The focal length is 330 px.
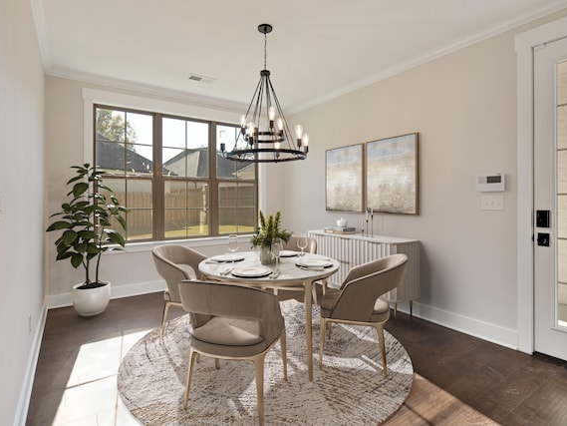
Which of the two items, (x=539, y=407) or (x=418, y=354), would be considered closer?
(x=539, y=407)

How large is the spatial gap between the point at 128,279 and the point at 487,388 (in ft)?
13.0

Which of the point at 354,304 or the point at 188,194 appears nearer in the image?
the point at 354,304

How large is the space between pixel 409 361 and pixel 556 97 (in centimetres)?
233

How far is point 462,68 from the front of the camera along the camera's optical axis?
3158 millimetres

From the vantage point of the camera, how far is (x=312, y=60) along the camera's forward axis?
11.6 feet

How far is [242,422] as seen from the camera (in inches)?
71.8

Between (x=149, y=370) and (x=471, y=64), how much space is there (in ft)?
12.4

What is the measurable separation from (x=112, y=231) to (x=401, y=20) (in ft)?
11.5

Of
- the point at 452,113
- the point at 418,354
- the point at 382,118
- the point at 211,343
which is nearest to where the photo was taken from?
the point at 211,343

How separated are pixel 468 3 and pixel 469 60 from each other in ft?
2.19

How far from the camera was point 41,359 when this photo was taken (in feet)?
8.31

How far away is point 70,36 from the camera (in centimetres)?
300

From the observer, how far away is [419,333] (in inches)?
122

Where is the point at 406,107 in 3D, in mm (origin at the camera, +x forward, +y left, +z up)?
(3649, -1353, 1168)

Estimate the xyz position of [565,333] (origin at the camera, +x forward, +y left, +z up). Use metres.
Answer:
(2.54, -2.15, -0.92)

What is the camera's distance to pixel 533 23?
2696 mm

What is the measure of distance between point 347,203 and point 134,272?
2970mm

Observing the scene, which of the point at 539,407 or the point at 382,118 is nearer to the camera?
the point at 539,407

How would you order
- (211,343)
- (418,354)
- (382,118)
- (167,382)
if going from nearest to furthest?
(211,343) → (167,382) → (418,354) → (382,118)

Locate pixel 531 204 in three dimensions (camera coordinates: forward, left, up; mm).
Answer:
(2692, -2006, 73)

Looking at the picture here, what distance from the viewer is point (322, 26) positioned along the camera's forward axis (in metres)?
2.85

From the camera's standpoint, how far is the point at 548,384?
7.38ft
